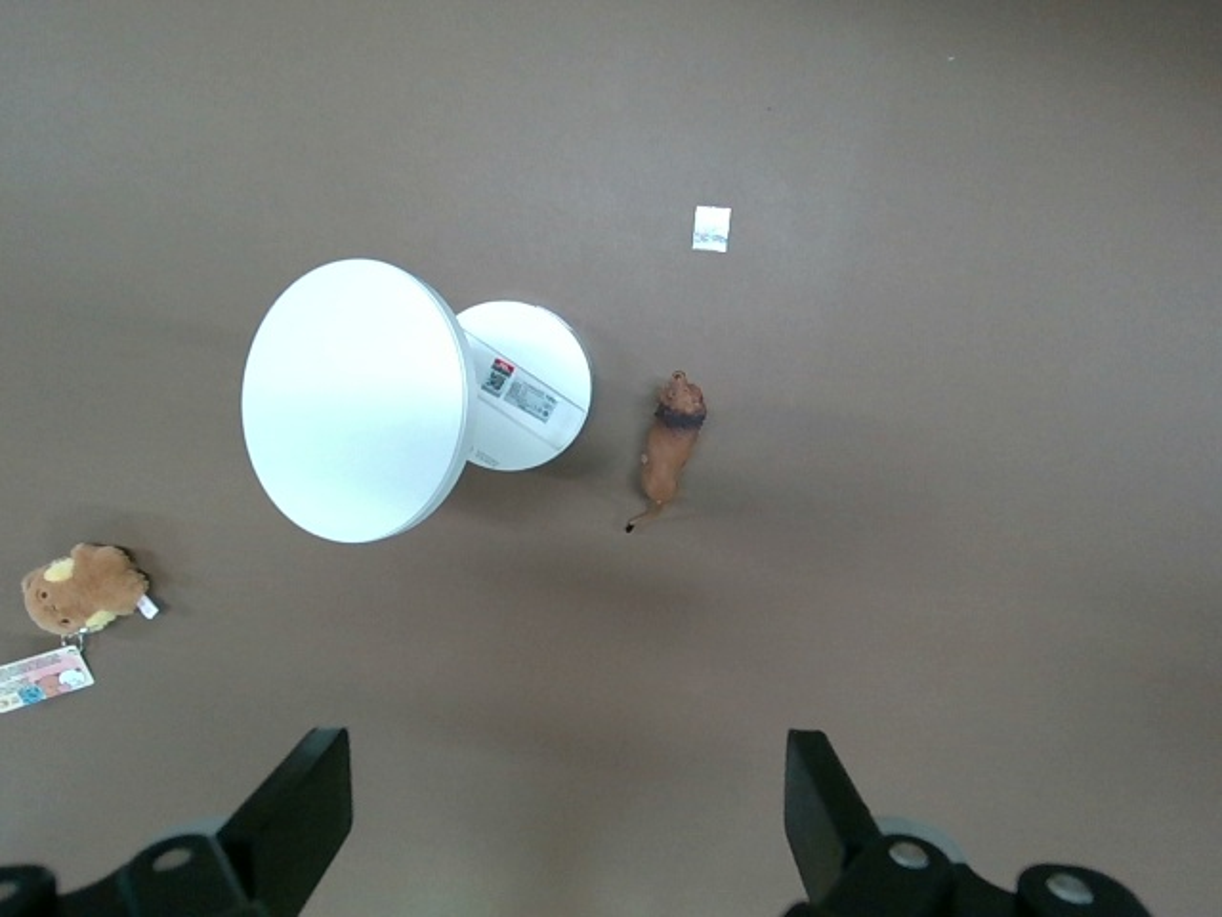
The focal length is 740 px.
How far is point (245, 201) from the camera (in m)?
0.521
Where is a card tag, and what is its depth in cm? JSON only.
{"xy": [44, 677], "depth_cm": 59.7}
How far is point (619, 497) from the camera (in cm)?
56.2
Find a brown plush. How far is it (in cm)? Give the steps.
Location: (90, 587)
Edges: (31, 617), (132, 564)
Apparent size = √((132 − 31)² + (617 − 564)²) = 114 px
Physical size ≈ 8.1 cm
Depth = focal length × physical size ÷ apparent size = 740 × 8.1 ÷ 114 = 52.6 cm
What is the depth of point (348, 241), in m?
0.526
